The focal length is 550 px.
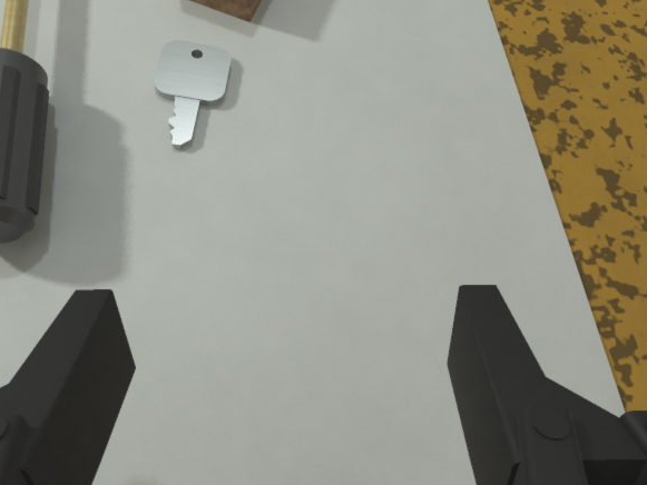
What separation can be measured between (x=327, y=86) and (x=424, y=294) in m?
0.085

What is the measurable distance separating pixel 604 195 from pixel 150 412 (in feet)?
0.573

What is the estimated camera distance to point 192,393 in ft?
0.505

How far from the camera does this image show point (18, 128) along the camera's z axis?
15.6 centimetres

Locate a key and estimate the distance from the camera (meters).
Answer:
[190, 83], 0.191 meters

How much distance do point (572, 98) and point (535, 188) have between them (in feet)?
0.171

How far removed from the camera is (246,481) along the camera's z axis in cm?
14.7

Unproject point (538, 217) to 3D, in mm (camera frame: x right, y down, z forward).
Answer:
(77, -9, 196)

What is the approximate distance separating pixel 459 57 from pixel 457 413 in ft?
0.456

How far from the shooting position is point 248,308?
16.6 cm

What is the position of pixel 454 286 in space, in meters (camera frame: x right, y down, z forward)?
(0.043, 0.014, 0.180)

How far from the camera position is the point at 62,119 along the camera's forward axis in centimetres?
18.2

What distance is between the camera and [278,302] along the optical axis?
0.552ft

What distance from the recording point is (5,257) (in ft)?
0.527

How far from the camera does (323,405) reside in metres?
0.158
